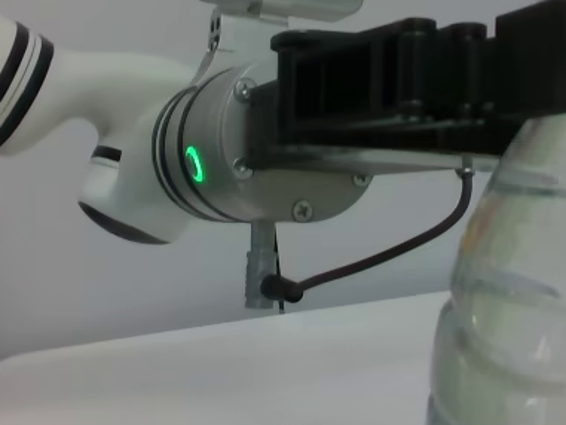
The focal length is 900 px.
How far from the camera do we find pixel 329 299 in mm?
798

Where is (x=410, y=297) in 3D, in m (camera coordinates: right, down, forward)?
(0.110, 0.074, 0.774)

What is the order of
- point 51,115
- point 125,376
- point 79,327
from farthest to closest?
point 79,327, point 125,376, point 51,115

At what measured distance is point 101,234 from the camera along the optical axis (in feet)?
2.491

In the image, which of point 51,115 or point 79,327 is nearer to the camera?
point 51,115

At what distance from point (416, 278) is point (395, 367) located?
0.166 metres

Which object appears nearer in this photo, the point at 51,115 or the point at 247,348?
the point at 51,115

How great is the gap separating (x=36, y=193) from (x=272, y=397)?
0.269 m

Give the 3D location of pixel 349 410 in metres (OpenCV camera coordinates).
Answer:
(0.044, 0.129, 0.594)

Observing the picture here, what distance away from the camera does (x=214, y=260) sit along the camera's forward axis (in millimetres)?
777

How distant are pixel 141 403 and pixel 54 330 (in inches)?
6.72

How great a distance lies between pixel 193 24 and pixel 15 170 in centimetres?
18.5

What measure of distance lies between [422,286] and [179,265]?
0.215 metres

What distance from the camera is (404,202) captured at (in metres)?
0.780

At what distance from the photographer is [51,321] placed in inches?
30.48

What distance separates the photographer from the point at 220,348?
71.1 centimetres

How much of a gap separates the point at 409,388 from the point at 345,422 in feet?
0.196

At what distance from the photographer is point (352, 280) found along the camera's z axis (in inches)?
31.42

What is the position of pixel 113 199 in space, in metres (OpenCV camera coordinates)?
(-0.065, -0.005, 0.353)

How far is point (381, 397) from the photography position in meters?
0.607

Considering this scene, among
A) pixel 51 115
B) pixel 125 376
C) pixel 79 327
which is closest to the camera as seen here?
pixel 51 115

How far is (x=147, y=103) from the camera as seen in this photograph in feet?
1.200

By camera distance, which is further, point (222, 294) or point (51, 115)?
point (222, 294)
